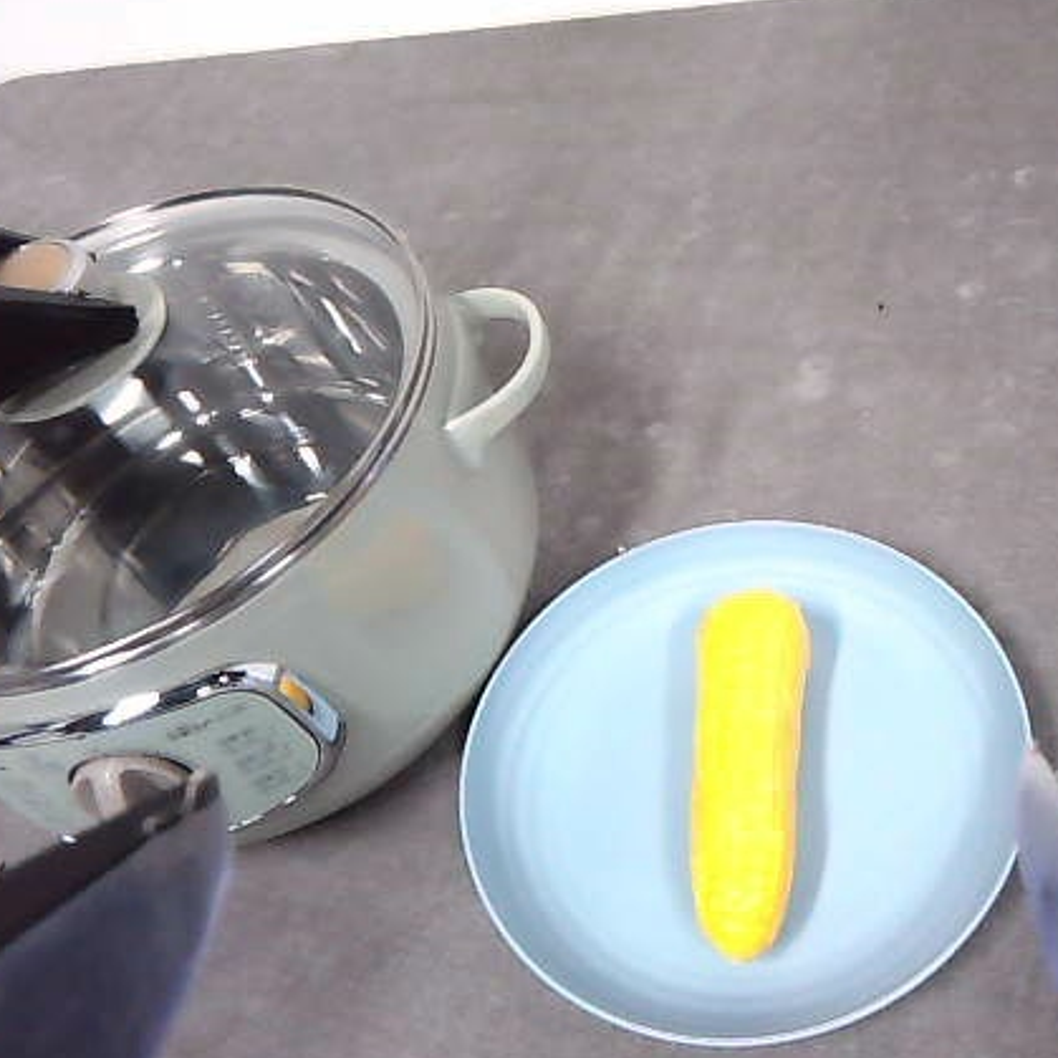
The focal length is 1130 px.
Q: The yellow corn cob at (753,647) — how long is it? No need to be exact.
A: It measures roughly 0.13m.
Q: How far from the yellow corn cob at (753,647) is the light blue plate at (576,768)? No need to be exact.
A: About 0.08m.
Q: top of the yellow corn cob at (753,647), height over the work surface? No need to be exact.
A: Its top is 0.04m up.
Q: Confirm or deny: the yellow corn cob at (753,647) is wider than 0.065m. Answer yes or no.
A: no
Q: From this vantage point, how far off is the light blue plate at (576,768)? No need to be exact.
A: I'd say 0.43m.
